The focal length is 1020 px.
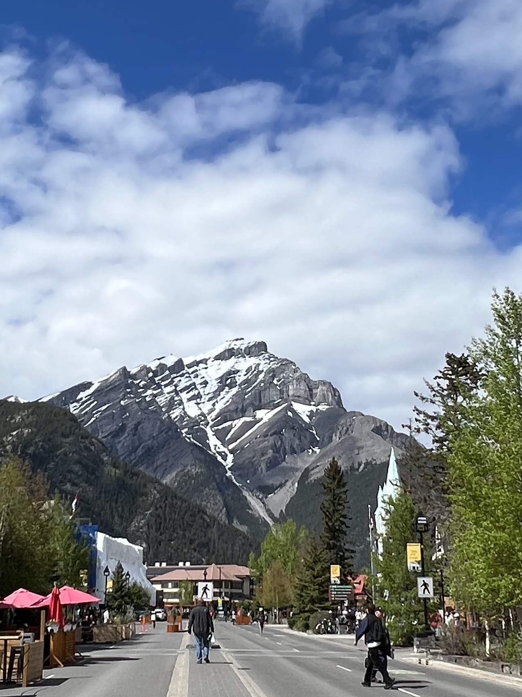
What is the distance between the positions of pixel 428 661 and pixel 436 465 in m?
19.5

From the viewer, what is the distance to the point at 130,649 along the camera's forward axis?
52.7 meters

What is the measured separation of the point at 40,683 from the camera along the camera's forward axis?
26.9 m

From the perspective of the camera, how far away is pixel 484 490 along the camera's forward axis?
106ft

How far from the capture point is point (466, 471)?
3286cm

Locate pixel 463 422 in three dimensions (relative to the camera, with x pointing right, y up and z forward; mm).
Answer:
(7213, -2637, 37143)

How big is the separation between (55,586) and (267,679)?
73.8 feet

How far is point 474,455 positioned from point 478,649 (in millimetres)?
8862

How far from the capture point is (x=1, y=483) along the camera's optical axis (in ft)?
172

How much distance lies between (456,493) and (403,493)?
25.8m

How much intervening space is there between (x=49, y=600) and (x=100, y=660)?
4536 millimetres

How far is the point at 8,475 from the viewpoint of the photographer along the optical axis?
2066 inches

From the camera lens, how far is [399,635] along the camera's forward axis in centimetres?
4947

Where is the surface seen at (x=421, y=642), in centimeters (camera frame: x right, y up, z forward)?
(715, -1315, 4692)

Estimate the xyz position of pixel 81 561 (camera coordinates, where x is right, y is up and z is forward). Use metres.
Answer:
(-12.26, -14.44, 69.20)

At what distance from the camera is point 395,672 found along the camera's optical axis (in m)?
32.9

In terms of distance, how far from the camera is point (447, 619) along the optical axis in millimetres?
51463
